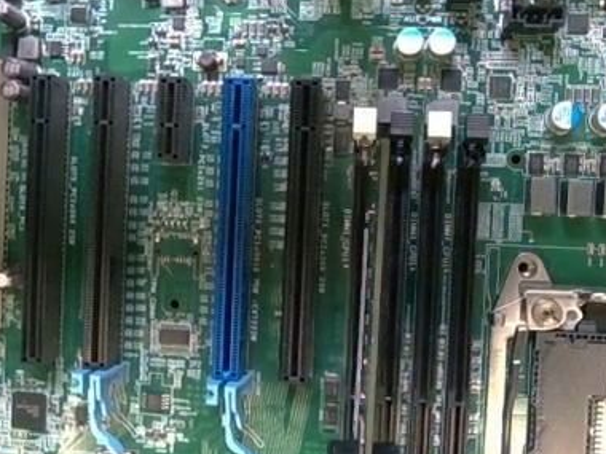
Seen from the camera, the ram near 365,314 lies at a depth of 19 cm.
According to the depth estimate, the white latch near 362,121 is 17 cm from the camera.
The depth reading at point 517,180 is 19 cm.
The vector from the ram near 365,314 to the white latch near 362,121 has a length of 6 cm.
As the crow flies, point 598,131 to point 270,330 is 12 cm.
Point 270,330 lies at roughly 20 cm from the camera.
